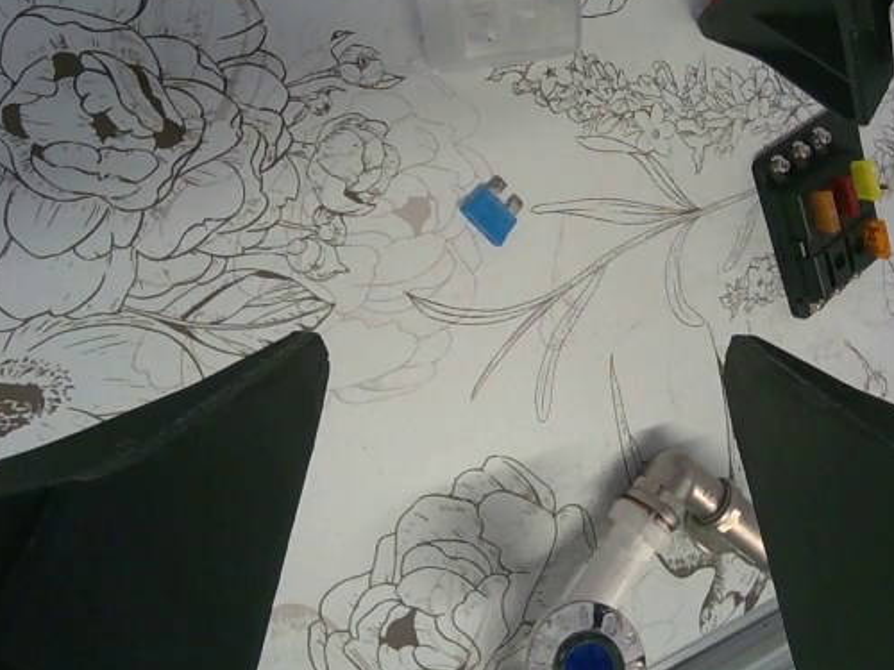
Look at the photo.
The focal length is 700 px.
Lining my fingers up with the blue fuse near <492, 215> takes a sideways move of 0.3 inches to the left.
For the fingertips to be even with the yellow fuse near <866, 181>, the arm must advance 5.8 inches.
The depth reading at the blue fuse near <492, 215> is 9.8 inches.
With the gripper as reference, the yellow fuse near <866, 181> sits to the right.
